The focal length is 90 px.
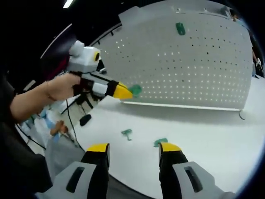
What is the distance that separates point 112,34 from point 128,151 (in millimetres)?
4359

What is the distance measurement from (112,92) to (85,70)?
81mm

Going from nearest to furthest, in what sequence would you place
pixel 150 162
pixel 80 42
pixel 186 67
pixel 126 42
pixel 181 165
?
pixel 181 165 < pixel 80 42 < pixel 150 162 < pixel 186 67 < pixel 126 42

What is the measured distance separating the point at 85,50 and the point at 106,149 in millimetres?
195

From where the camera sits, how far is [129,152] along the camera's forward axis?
262 millimetres

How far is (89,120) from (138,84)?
0.379 meters

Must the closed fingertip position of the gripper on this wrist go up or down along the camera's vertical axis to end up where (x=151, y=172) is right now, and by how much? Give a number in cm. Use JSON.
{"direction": "down", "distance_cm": 14.0}

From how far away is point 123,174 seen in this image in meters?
0.197

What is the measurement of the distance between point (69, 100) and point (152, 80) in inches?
32.75

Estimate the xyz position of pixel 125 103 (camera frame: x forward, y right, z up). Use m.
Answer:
(0.529, -0.048, -0.008)

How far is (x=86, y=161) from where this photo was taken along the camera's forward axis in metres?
0.055

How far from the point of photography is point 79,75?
0.550ft

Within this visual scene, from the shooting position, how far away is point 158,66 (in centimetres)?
30.2

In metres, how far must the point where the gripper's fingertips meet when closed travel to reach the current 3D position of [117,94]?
0.114

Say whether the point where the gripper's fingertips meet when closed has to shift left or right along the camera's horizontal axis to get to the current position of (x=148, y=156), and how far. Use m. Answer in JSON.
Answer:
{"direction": "right", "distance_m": 0.034}

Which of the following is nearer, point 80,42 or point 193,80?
point 80,42

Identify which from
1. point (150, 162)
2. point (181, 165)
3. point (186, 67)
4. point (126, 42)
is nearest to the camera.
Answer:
point (181, 165)

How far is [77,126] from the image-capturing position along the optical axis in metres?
0.489

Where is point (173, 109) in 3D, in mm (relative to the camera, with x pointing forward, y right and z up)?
(363, 174, -30)

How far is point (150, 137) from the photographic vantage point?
11.50 inches

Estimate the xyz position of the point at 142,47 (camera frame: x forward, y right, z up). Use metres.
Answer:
(0.278, 0.032, 0.205)

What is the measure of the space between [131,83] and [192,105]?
0.980 feet

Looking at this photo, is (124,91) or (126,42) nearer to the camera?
(124,91)

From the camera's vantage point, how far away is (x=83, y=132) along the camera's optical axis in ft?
1.393

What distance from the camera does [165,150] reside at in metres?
0.078

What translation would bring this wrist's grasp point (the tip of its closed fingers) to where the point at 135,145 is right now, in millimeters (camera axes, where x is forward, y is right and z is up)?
(151, -6, -96)

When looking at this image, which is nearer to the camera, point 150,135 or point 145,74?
point 150,135
